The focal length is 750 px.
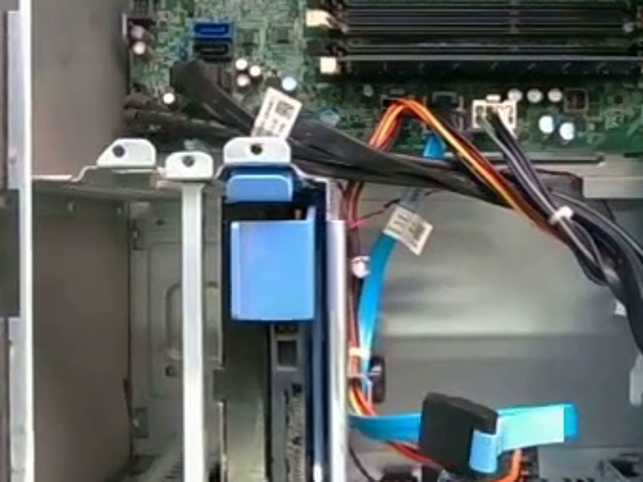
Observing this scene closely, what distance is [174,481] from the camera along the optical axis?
0.975 feet

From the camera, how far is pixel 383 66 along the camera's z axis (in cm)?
31.8

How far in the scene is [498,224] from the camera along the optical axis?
1.153 feet

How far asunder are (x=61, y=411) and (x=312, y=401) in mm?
105

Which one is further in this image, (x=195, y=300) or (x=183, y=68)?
(x=183, y=68)

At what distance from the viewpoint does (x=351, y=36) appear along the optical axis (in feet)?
1.080

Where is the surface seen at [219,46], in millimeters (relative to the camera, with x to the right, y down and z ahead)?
(-44, -86, 333)

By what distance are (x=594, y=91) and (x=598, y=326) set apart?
11.2cm

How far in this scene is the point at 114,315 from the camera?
13.11 inches

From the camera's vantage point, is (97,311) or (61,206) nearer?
(61,206)

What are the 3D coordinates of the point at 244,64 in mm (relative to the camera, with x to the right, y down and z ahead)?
(-33, -77, 329)

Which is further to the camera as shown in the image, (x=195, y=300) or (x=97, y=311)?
(x=97, y=311)

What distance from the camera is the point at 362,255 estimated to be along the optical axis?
288 mm

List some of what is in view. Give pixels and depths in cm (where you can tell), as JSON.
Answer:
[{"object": "dull metal cage", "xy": [189, 336], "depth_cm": 20.3}, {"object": "disk", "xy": [274, 336], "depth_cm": 20.4}, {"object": "cable plug", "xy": [453, 452]}]

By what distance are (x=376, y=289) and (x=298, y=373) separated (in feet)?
0.319

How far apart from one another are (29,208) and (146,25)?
172 mm

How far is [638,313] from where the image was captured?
0.241 m

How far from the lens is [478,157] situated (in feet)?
0.926
